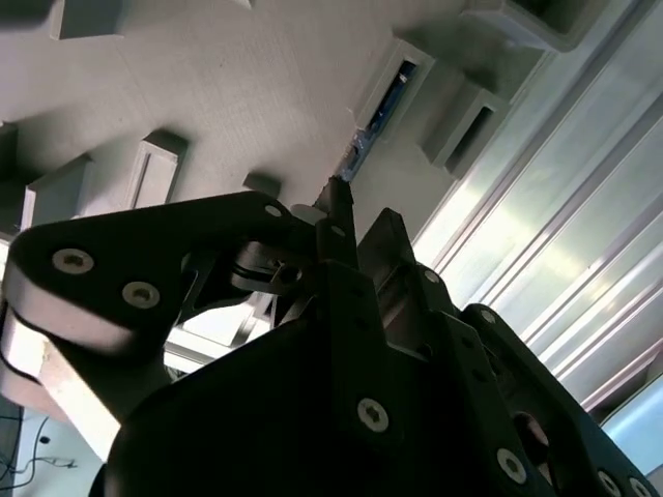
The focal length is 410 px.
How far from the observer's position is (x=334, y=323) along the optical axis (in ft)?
0.270

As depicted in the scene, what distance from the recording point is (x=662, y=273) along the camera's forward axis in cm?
23.1

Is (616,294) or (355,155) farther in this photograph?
(616,294)

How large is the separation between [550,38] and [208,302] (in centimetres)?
13.4

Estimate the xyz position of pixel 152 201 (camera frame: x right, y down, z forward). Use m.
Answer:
(-0.085, -0.021, 0.195)

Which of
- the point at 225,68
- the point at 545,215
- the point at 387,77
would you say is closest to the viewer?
the point at 387,77

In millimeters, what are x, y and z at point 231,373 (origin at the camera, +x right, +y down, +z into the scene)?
(-17, 22, 70)

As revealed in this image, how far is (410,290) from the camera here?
0.387ft

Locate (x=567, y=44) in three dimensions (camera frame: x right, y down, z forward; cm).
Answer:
(7.8, -6.6, 13.3)

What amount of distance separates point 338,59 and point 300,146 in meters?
0.041

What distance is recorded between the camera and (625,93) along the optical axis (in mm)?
182

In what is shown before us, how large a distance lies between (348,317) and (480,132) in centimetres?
11.2

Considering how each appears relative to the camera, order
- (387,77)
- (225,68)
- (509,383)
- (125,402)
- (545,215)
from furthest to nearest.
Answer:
(545,215)
(225,68)
(387,77)
(509,383)
(125,402)

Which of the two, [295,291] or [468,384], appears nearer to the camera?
[468,384]

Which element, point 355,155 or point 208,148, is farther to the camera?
point 208,148

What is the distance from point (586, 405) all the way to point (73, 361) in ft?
1.069

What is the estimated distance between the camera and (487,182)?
0.204 m

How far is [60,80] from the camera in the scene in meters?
0.175

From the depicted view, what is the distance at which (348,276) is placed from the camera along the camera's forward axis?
0.327 feet

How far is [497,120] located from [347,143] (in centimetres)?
6.5

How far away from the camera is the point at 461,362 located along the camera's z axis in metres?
0.086

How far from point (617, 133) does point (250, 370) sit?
8.05 inches

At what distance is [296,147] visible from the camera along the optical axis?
7.48 inches
